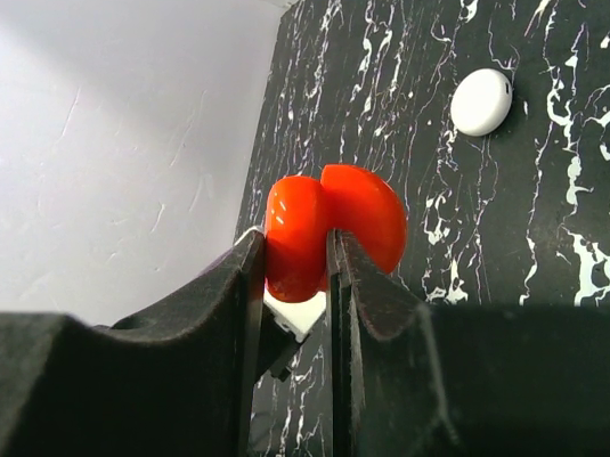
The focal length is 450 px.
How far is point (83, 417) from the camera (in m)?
0.037
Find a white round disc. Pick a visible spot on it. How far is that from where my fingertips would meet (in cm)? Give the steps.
Where the fingertips would meet: at (297, 238), depth ~ 14.9 cm
White round disc: at (482, 97), depth ~ 31.8 cm
Forward = object depth - fingertip depth = 31.8 - 14.9 = 16.9 cm
Right of the fingertips ~ 12.2 cm
Down from the fingertips ~ -8.1 cm
Total distance = sqrt(forward**2 + right**2 + down**2) = sqrt(16.9**2 + 12.2**2 + (-8.1)**2) = 22.4 cm
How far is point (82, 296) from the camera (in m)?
0.784
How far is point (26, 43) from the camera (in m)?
0.740
